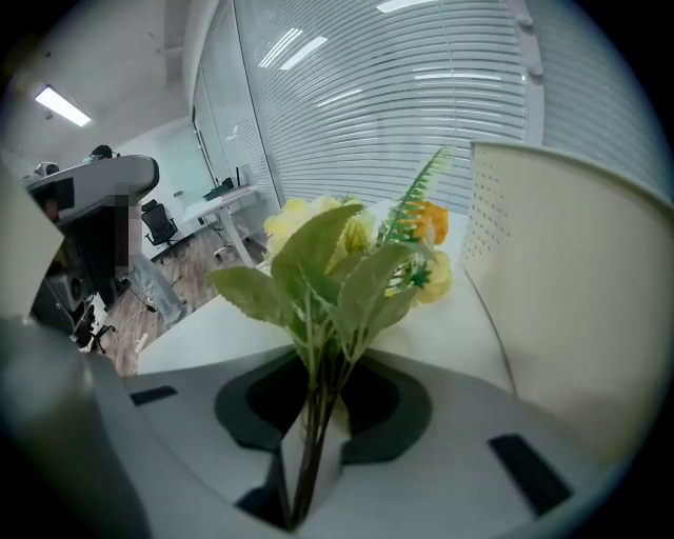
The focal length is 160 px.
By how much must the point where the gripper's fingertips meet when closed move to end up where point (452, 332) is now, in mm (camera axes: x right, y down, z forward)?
(113, 3, 9)

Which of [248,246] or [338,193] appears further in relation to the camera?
[248,246]

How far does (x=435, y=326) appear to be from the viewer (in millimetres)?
123

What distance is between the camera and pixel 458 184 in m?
0.285

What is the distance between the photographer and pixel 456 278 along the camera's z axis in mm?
161

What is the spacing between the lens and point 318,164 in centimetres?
56.3

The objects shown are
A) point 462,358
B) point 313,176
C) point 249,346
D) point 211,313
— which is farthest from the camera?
point 313,176

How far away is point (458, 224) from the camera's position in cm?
25.6

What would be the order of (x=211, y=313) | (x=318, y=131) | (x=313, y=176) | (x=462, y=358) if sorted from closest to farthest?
(x=462, y=358)
(x=211, y=313)
(x=318, y=131)
(x=313, y=176)

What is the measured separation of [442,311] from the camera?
133 mm

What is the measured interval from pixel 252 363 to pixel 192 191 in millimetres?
3623

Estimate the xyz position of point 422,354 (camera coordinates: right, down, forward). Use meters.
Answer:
(0.072, 0.068, 0.108)

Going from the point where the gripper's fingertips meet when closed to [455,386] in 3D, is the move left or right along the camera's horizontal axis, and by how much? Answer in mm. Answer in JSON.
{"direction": "right", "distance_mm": 97}

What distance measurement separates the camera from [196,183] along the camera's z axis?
2.202m

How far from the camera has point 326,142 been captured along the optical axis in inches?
18.65

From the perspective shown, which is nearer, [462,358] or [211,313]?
[462,358]

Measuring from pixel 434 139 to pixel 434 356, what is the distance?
1.401 ft

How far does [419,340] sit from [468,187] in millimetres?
373

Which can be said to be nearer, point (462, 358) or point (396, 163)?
point (462, 358)

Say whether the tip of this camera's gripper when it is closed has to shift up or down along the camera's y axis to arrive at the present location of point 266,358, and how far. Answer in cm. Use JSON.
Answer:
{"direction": "down", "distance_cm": 2.3}

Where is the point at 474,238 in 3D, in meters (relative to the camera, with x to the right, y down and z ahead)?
(0.148, -0.032, 0.132)

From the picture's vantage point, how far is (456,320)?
12.3 cm

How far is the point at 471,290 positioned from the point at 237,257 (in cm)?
209.2

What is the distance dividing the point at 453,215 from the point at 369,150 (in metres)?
0.297

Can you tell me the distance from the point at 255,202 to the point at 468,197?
1.478 meters

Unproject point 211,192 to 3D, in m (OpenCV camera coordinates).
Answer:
(-1.096, -0.698, 1.152)

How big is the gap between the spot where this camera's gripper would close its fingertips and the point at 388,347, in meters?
0.055
